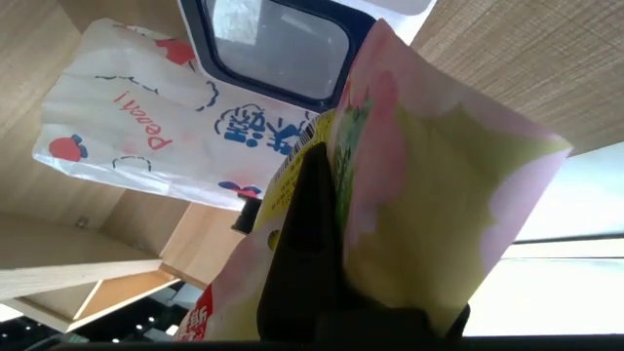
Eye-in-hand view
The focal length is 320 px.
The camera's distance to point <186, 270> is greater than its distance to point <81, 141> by 48 cm.
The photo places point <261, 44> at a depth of 16 cm.
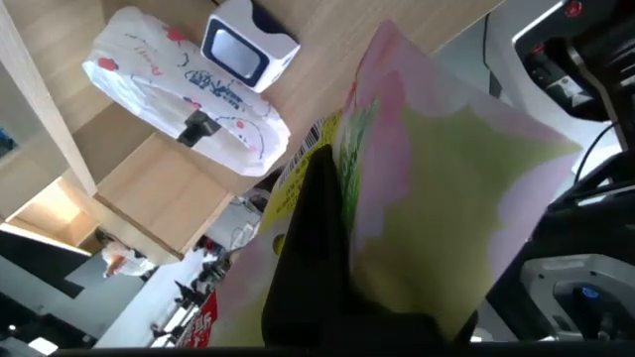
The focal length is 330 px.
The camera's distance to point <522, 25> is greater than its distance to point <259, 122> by 30 cm.
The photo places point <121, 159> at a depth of 92 cm.
